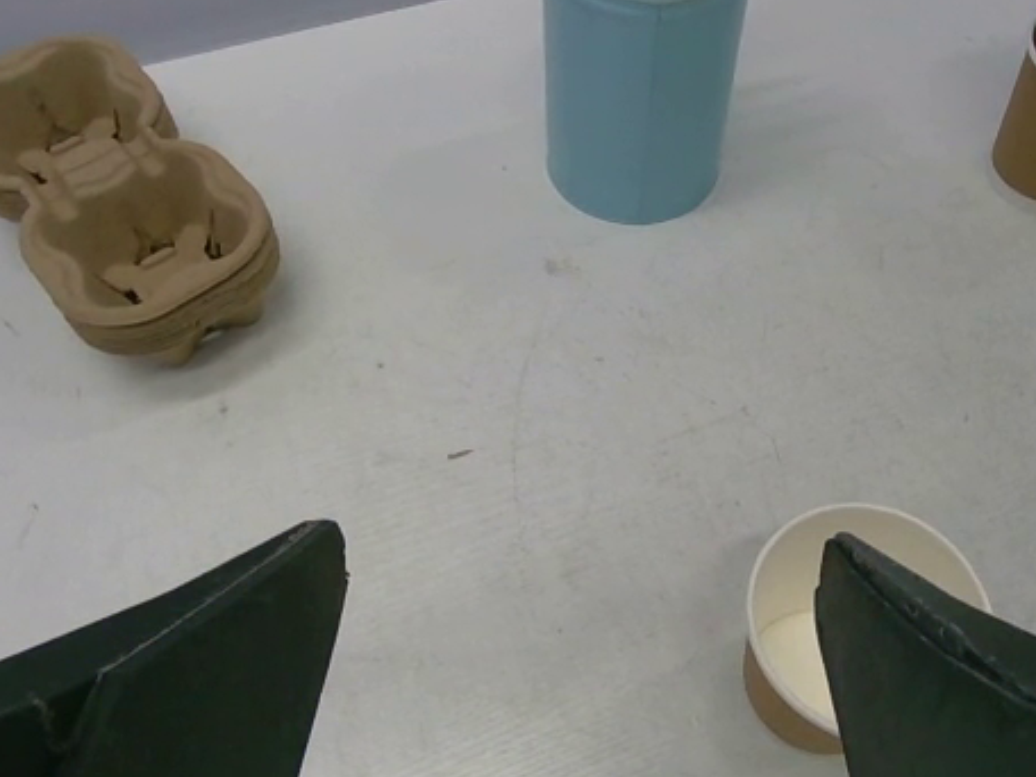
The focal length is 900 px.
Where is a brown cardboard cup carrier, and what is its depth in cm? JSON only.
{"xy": [148, 241], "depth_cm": 44.7}
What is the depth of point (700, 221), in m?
0.52
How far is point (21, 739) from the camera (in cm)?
6.9
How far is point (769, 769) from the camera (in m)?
0.37
